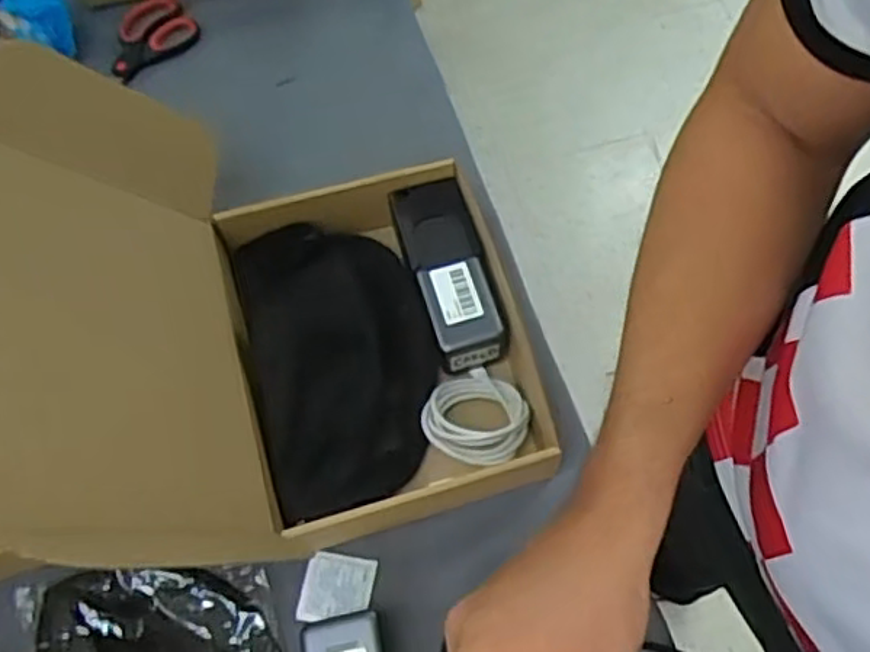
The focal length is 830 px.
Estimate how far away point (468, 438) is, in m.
0.62
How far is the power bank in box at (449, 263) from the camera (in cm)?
67.5
